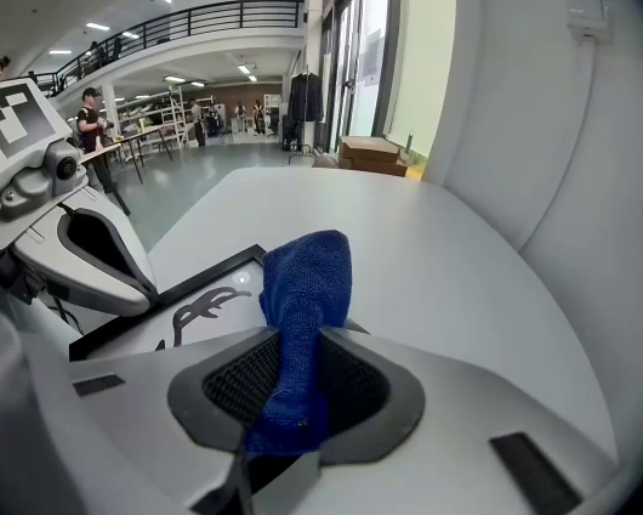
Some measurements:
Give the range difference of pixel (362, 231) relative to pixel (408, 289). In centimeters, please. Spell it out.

seven centimetres

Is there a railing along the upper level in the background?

Yes, there is.

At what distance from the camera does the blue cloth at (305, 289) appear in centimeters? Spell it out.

eleven centimetres

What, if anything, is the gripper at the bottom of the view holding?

The gripper is holding a blue cloth.

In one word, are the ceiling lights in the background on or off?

On

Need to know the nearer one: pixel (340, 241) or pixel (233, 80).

pixel (340, 241)

